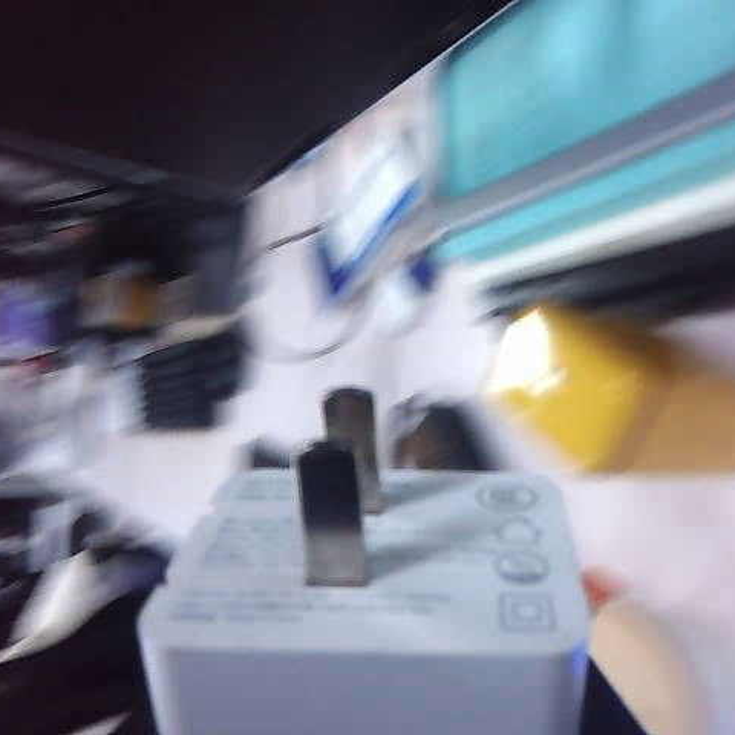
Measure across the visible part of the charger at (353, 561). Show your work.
Actual span: about 4.6 cm
Endpoints: (175, 561), (576, 561)
Apparent span = 576 - 175 = 401 px
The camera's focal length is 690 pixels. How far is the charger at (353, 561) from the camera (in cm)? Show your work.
Depth = focal length * actual span / apparent span = 690 * 4.6 / 401 = 7.9 cm
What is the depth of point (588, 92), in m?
0.386
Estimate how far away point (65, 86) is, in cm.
37.4
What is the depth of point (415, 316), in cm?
65.0
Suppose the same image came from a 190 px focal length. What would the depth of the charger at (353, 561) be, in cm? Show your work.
Depth = focal length * actual span / apparent span = 190 * 4.6 / 401 = 2.2 cm
